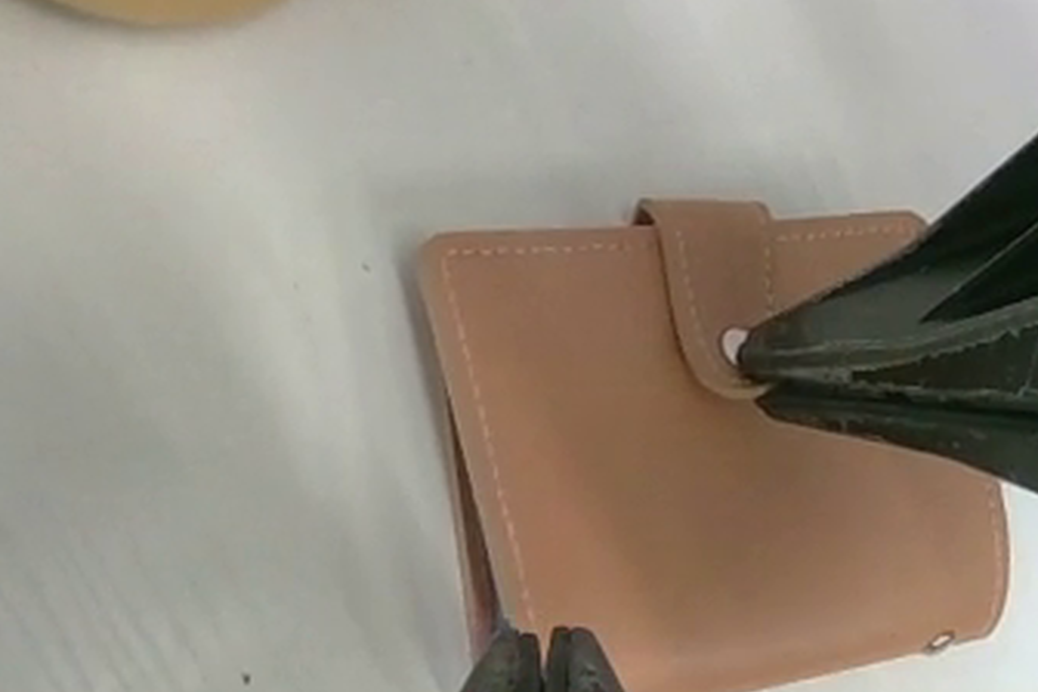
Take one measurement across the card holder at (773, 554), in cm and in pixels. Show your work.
True size ≈ 8.1 cm
Opposite edges: (677, 201), (756, 685)
Apparent size = √((756 − 677)² + (685 − 201)²) = 490 px
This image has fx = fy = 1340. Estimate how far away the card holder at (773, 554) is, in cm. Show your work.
Distance from the camera = focal length × true size ÷ apparent size = 1340 × 8.1 ÷ 490 = 22.2 cm
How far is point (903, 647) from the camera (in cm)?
23.6
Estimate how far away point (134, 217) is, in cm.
18.9
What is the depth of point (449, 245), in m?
0.202
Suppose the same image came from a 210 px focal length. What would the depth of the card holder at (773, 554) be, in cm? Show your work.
Distance from the camera = focal length × true size ÷ apparent size = 210 × 8.1 ÷ 490 = 3.5 cm
